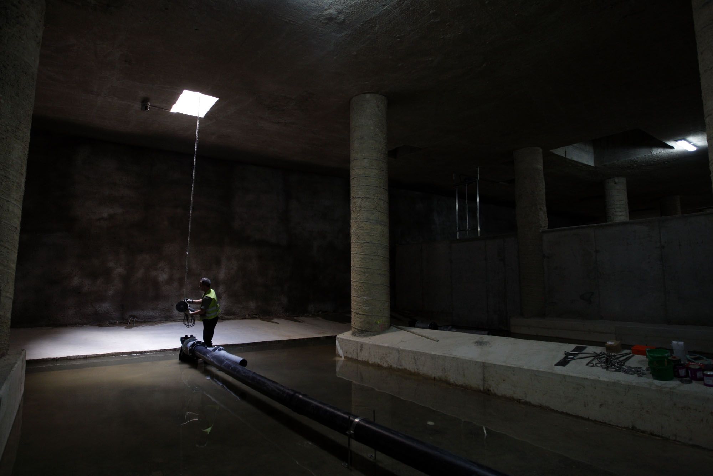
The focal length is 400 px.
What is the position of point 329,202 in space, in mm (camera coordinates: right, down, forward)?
(-1043, -1399, 15516)

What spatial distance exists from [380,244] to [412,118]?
3620mm

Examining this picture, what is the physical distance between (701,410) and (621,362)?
1012 mm

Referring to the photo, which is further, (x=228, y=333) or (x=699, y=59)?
(x=228, y=333)

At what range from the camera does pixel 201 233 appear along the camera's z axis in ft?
41.9

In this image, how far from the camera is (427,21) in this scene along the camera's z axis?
6262mm

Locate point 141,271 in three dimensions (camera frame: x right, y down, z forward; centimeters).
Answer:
(-638, 101, 1173)

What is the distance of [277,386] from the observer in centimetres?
473

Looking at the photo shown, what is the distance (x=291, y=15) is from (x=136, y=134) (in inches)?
284

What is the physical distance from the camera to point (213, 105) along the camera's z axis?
9.20m

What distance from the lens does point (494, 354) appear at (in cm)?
581

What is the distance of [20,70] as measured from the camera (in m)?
4.86

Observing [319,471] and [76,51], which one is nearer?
[319,471]

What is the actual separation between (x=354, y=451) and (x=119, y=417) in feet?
9.16

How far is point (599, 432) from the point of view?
4.07 m

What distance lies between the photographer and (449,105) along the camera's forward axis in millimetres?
9180

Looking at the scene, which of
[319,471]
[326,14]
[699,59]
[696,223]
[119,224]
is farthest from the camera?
[119,224]

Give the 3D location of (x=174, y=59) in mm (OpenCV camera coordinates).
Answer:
(-3349, -3273, 7258)

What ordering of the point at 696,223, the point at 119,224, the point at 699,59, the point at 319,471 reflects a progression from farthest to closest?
the point at 119,224, the point at 696,223, the point at 699,59, the point at 319,471

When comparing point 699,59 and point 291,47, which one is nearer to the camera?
point 699,59

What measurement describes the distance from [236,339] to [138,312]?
4058 mm

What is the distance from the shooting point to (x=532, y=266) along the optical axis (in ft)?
37.4

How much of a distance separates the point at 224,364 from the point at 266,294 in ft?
25.7
